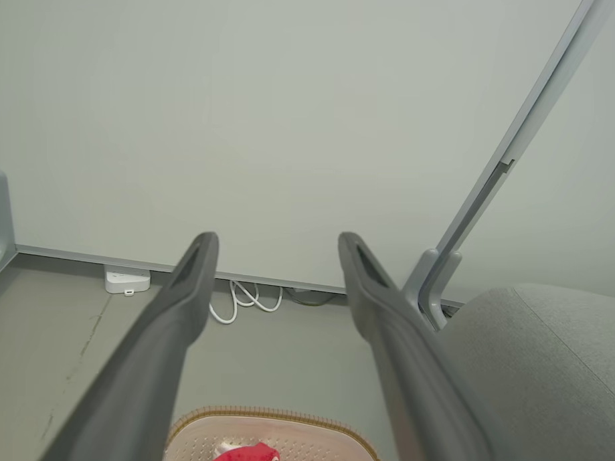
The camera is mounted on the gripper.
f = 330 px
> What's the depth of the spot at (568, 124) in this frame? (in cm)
72.0 cm
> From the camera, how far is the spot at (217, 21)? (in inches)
19.3 in
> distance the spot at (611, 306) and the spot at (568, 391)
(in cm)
24.5 cm
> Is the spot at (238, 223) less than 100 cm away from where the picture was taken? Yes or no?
Yes
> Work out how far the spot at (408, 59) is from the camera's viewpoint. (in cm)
57.9 cm
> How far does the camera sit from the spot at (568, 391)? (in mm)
440 mm
